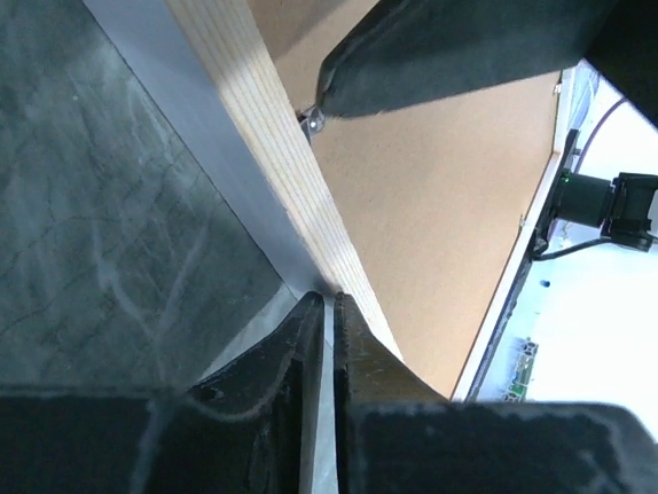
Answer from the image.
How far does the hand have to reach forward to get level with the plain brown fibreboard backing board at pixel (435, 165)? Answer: Approximately 3.7 inches
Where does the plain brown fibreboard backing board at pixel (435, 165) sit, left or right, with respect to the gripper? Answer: Right
